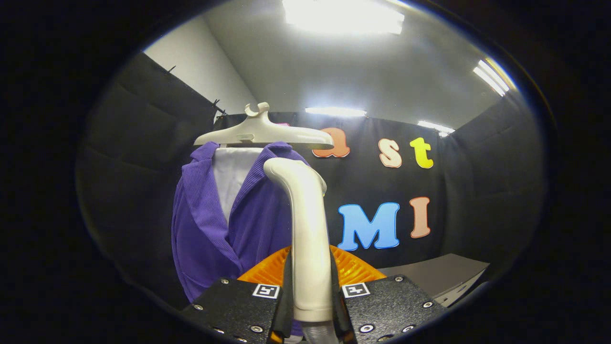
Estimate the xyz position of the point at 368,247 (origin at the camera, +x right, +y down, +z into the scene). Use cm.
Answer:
(30.9, 42.3, 71.5)

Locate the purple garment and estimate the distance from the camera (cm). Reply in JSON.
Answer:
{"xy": [205, 229], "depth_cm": 22.5}

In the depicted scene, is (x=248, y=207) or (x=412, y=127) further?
(x=412, y=127)

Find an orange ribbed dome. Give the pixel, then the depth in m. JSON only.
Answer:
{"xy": [353, 270], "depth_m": 0.088}

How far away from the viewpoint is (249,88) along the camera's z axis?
2548mm

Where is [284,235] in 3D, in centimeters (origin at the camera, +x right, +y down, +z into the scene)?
(-4.5, 11.4, 25.2)

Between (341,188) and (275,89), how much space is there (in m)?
2.917

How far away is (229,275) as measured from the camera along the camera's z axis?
0.696 ft

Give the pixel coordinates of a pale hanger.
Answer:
(260, 131)

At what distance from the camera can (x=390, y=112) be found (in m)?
2.860

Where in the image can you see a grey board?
(439, 277)

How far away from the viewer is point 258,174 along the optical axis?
0.270m

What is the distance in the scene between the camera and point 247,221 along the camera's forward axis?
0.255 metres

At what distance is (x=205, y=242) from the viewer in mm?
235

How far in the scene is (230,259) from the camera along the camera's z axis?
0.212 meters

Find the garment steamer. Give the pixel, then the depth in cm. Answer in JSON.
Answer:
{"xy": [308, 229], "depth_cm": 11.7}

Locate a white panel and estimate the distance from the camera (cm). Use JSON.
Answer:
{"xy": [231, 177], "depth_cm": 30.7}

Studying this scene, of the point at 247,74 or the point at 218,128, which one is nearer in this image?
the point at 218,128

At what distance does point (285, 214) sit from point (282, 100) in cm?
348.3

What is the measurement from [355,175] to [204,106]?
1312 mm

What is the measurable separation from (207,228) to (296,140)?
28.0cm

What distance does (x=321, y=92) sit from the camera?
8.790ft
